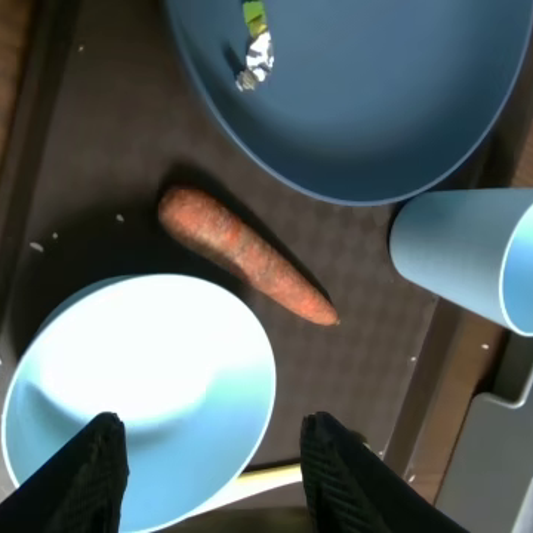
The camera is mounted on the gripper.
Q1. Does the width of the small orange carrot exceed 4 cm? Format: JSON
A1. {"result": false}

